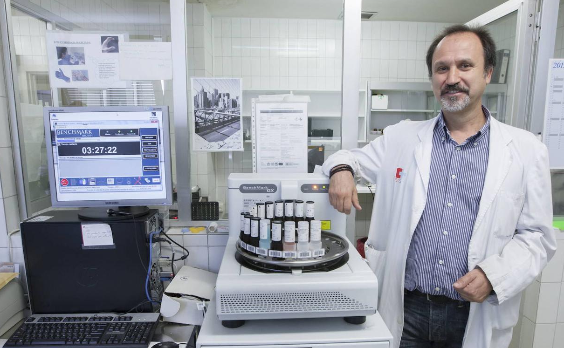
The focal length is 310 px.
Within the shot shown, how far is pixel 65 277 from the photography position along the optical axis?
1150mm

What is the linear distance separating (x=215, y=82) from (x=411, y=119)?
12.3 feet

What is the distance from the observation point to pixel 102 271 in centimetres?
116

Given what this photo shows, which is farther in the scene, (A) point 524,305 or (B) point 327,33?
(B) point 327,33

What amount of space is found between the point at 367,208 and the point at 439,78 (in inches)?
80.2

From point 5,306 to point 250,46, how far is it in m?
3.06

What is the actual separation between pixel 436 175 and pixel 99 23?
1.77m

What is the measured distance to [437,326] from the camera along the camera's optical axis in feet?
3.77

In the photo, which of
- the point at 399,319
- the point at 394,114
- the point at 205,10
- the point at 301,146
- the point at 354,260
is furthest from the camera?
the point at 394,114

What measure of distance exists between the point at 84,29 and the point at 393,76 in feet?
13.6

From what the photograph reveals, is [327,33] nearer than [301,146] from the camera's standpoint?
No

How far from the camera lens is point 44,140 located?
151 cm

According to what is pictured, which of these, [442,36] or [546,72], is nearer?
[442,36]

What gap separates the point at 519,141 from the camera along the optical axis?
3.64 feet

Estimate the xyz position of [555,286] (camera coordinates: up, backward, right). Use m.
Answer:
(-0.58, -1.59, 1.41)

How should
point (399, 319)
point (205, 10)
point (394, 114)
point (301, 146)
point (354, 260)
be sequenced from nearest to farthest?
point (354, 260)
point (399, 319)
point (301, 146)
point (205, 10)
point (394, 114)

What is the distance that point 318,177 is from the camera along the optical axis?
1.12m

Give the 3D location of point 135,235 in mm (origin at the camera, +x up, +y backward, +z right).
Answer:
(-231, -1147, -547)

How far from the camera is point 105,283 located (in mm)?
1158

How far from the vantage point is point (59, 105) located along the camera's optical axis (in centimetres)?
146

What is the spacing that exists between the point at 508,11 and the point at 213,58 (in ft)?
7.06

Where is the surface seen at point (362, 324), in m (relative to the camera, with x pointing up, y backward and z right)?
(-0.43, -0.88, 0.23)

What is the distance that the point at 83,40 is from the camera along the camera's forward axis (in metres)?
1.39
